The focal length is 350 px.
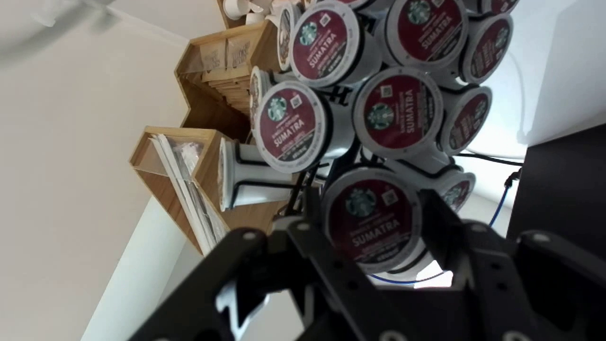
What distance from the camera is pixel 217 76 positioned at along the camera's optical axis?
0.448 meters

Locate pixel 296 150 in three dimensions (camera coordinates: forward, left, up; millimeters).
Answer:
(175, 5, 11)

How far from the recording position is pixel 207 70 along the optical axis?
46.1 cm

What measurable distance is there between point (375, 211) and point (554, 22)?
422 mm

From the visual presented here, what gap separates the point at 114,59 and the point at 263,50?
1.053 feet

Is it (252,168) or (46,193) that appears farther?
(46,193)

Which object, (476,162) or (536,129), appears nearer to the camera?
(536,129)

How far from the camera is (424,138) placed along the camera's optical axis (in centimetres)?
17.2

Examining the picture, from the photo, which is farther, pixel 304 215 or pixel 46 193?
pixel 46 193

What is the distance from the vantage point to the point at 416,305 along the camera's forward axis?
0.293ft

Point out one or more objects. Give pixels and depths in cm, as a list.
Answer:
- white coffee pod (374, 222): 15.3 cm
- paper packets (238, 52): 41.4 cm

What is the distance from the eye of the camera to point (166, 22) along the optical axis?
0.578m

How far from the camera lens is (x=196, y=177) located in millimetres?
352

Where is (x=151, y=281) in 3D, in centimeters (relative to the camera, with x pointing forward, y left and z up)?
(65.8, 29.2, -20.7)

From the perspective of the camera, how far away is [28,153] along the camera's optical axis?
20.02 inches

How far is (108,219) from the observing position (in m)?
0.520

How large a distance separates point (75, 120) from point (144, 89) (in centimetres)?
11.0
